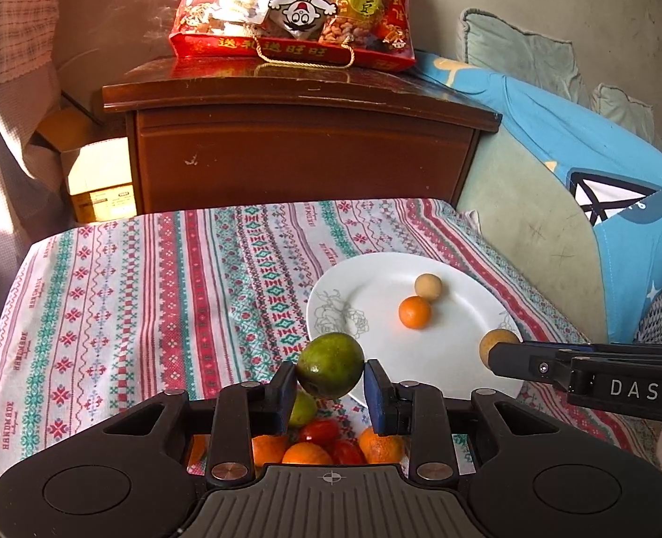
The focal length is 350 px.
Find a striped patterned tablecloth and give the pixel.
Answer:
[145, 289]

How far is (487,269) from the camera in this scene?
0.40 metres

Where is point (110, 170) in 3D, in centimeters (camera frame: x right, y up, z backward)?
(-32.8, 15.0, -43.4)

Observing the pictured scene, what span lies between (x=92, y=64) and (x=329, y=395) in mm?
803

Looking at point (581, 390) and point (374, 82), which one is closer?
point (581, 390)

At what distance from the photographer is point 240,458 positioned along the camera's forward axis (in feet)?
0.21

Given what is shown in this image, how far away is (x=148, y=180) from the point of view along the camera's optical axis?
35.4 cm

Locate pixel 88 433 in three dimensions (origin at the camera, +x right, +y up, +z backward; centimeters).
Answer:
(-5.7, -3.8, -6.1)

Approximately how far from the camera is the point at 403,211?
46.3cm

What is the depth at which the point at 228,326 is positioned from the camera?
27.7cm

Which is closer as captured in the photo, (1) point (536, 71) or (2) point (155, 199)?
(2) point (155, 199)

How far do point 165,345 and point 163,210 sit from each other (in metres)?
0.20

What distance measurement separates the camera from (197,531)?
4.1 cm

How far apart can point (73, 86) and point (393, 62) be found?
0.66m

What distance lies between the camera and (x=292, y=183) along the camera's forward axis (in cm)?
41.8

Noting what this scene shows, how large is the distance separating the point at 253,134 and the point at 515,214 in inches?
13.57

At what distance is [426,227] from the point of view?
45.1 centimetres

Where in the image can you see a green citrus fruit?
(330,365)

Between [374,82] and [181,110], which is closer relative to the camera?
[181,110]
